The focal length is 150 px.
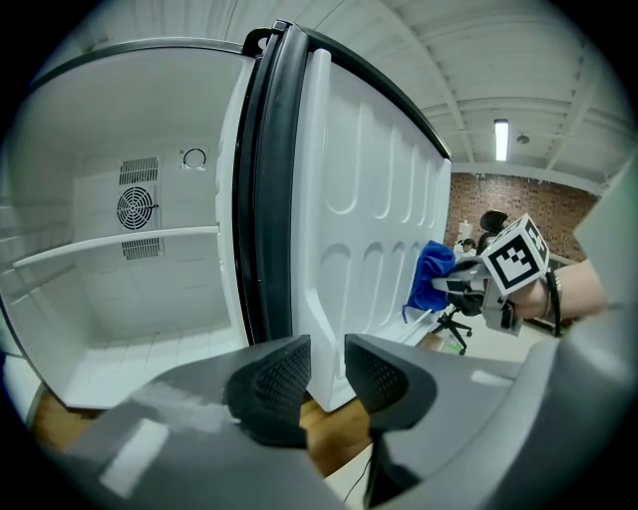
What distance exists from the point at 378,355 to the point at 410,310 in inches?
10.67

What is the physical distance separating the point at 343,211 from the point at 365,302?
129mm

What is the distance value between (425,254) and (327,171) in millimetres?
231

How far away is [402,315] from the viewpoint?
28.5 centimetres

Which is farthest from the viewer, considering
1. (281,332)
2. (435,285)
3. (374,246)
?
(435,285)

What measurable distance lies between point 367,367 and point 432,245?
0.251 metres

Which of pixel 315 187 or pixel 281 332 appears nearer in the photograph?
pixel 315 187

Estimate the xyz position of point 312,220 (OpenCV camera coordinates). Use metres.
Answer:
(-0.009, -0.028, 0.105)

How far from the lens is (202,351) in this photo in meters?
0.200

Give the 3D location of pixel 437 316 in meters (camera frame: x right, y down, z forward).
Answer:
(0.264, 0.133, 0.293)

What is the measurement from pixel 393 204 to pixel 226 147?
7.88 inches

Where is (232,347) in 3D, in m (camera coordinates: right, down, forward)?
(-0.166, 0.159, 0.225)

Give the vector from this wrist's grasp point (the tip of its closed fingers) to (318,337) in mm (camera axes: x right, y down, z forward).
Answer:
(-13, 9, 3)

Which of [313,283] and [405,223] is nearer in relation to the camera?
[313,283]

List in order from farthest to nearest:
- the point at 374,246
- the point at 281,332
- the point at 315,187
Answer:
the point at 374,246 → the point at 281,332 → the point at 315,187

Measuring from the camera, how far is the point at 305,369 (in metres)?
0.102

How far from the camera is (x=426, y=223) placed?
0.836 feet

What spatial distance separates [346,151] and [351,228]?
0.253ft

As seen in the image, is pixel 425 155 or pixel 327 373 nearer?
pixel 327 373

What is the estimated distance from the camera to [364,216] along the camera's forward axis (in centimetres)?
16.0

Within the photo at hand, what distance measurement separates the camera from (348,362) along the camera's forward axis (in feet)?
0.342

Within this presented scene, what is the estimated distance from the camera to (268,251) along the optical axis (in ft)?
0.343

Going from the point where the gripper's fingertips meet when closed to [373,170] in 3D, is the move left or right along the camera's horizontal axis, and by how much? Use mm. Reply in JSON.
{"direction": "right", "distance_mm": 47}

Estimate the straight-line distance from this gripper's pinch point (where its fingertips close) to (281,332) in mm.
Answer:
54

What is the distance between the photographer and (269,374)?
0.212 feet

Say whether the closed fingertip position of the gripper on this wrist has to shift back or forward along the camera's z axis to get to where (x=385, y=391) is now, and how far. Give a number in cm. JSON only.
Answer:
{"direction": "back", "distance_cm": 4.4}

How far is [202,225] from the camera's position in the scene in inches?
10.05
